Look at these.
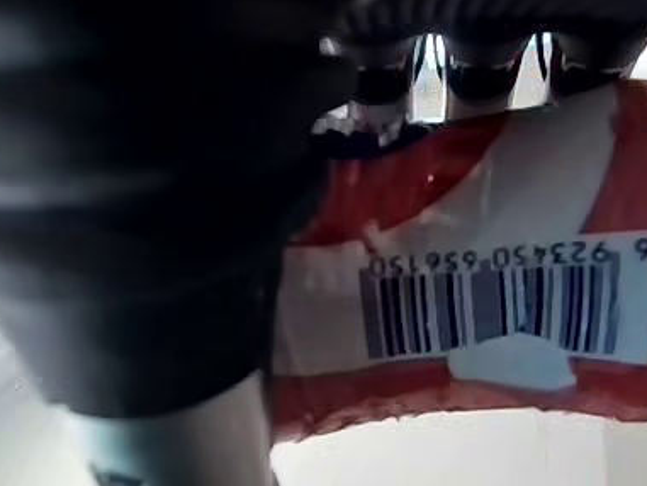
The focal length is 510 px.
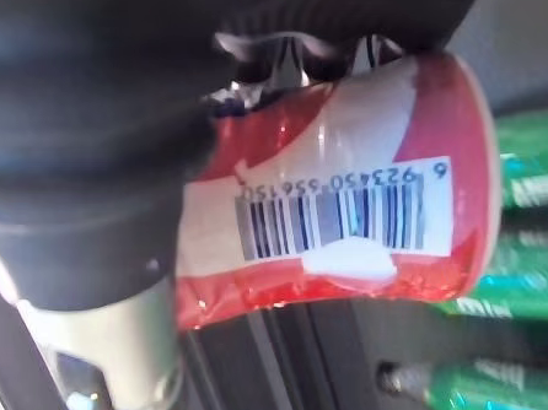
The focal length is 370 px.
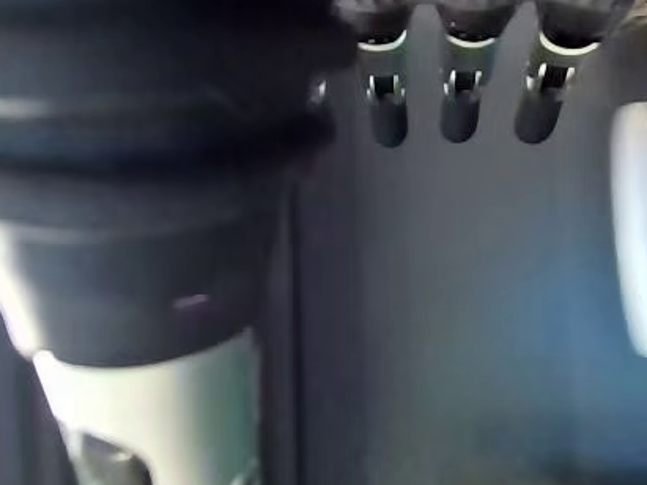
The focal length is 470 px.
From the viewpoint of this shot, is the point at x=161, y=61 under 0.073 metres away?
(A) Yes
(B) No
A
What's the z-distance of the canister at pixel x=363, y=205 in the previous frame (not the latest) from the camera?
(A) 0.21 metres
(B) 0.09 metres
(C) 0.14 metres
B
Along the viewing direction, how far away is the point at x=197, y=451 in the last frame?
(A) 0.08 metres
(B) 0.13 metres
A
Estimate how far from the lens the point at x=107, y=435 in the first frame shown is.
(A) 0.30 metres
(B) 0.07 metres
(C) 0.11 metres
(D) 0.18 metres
B
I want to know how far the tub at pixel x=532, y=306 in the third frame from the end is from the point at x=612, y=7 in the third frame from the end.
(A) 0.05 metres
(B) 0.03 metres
A
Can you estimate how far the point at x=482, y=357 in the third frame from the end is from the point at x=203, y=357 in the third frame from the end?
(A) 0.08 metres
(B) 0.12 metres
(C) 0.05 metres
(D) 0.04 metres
C
